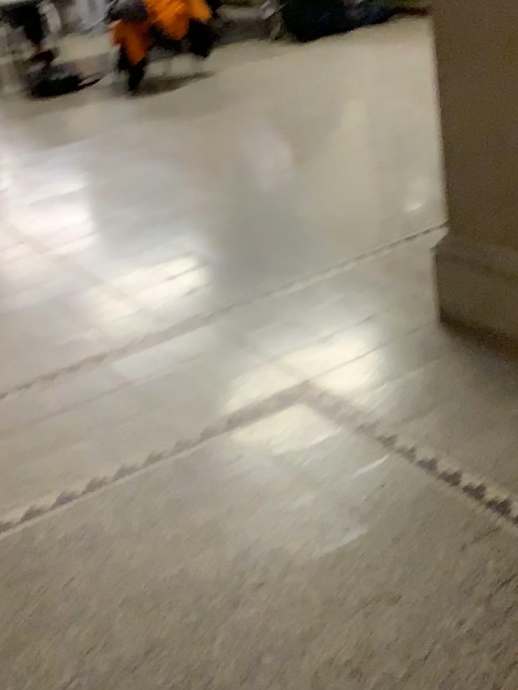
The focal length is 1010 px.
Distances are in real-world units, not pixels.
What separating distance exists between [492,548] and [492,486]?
0.23m

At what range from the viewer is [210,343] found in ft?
10.5

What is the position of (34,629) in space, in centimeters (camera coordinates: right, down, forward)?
(-46, 58, 209)

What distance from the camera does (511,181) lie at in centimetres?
273

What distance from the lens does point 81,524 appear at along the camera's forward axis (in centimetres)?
241

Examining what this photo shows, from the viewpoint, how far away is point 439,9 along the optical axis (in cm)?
274

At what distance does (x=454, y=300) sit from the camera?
10.00 feet

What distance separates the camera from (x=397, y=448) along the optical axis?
97.8 inches

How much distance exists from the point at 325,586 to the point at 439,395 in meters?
0.80

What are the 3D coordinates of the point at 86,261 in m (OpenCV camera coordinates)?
(-0.69, -0.33, 4.08)

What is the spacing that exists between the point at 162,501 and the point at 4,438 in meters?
0.64

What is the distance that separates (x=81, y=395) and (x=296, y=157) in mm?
2318

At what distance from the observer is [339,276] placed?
3526 millimetres

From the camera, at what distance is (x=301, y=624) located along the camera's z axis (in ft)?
6.47

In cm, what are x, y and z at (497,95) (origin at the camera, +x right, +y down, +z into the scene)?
(64, -67, 267)

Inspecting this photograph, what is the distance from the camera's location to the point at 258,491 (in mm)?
2415
